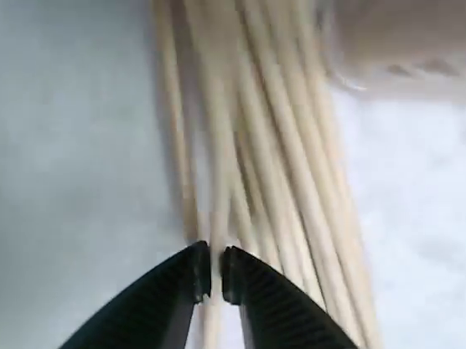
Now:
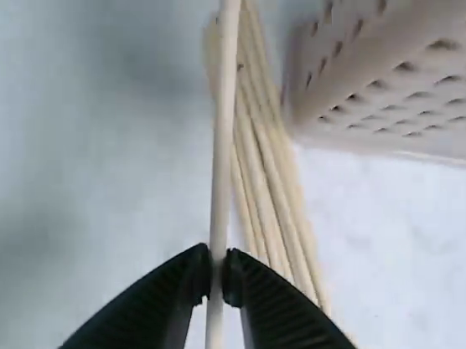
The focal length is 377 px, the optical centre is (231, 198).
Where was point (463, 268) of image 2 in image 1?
out of view
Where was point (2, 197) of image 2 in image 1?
out of view
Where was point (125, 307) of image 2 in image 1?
on the gripper
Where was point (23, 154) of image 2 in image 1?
out of view
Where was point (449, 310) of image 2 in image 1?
out of view
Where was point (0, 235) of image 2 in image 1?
out of view
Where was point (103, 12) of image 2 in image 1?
out of view
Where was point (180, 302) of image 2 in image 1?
on the gripper
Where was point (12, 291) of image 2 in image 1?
out of view
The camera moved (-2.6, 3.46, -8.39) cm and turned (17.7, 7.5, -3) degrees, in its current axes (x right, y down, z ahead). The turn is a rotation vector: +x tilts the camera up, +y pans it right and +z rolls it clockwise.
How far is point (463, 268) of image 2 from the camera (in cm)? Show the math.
Same point in image 1: out of view, so can't triangulate
Depth by eye ≈ 22.5 cm
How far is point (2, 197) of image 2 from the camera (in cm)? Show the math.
Same point in image 1: out of view, so can't triangulate
Depth by eye ≈ 19.1 cm
